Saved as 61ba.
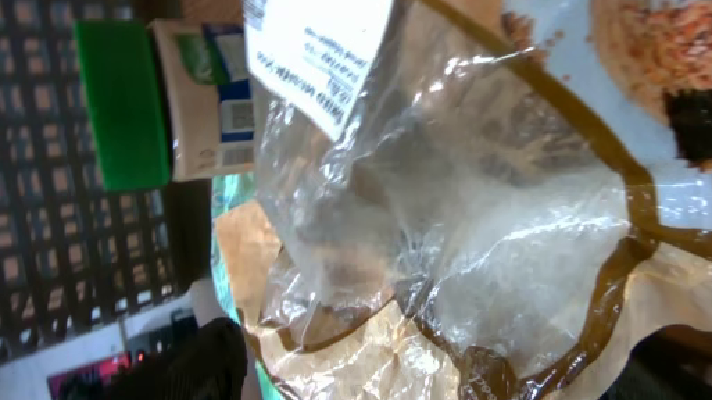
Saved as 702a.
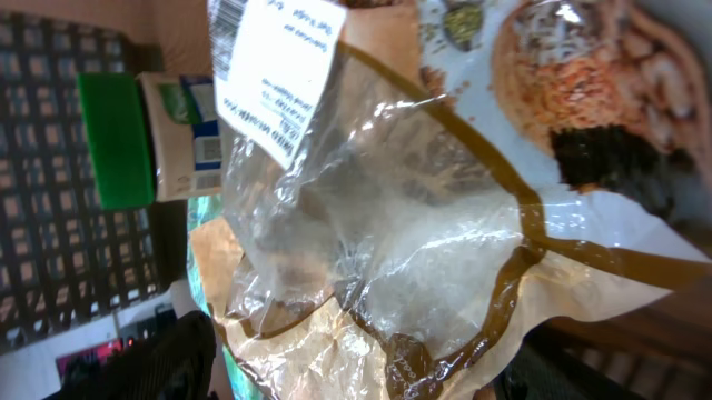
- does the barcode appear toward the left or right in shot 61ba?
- Left.
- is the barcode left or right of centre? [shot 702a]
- Left.
